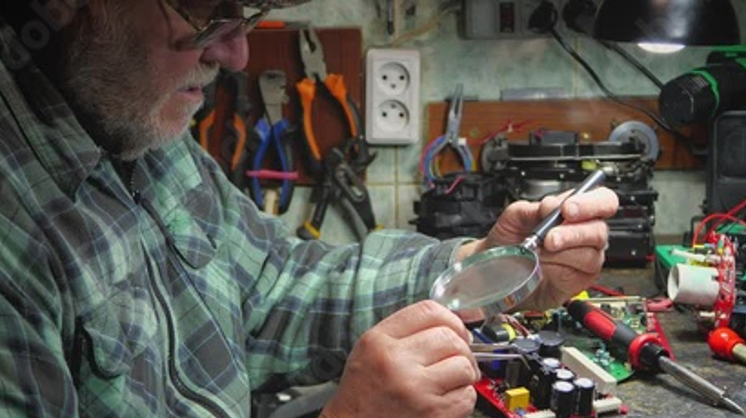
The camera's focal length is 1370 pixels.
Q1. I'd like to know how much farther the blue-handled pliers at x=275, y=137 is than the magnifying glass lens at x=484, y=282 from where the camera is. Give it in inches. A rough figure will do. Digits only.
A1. 20

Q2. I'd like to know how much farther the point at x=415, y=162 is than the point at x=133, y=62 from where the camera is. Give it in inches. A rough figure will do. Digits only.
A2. 25

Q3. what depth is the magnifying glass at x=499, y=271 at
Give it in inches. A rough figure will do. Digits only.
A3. 42

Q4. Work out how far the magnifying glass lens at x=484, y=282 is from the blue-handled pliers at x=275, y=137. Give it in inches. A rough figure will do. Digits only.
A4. 22

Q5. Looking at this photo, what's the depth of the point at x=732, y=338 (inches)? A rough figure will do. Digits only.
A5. 45

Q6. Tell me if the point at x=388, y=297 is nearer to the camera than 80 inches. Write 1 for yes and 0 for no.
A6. 1

